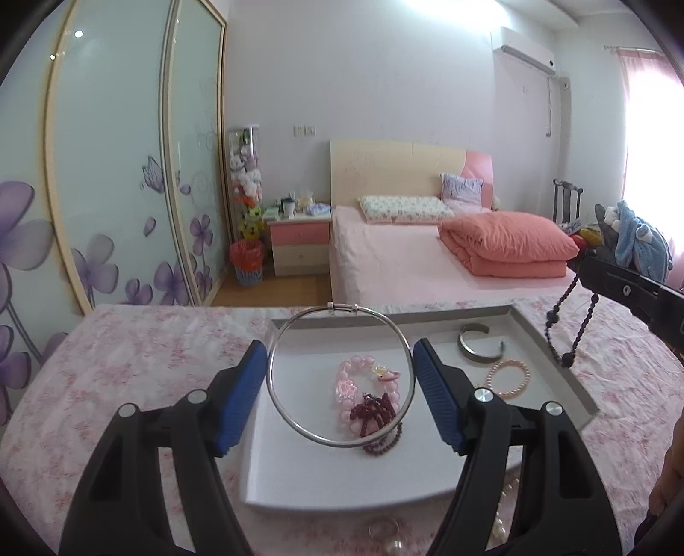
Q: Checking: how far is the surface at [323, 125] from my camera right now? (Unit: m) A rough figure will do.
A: 1.8 meters
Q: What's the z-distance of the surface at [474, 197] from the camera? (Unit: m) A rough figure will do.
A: 2.0 meters
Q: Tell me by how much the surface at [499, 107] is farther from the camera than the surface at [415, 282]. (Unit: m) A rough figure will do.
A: 0.7 meters
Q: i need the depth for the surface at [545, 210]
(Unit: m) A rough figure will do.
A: 2.3 meters
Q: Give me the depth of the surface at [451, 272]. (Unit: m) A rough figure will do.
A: 1.1 meters
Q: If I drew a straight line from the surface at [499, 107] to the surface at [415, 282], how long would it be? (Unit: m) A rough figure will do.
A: 2.1 meters
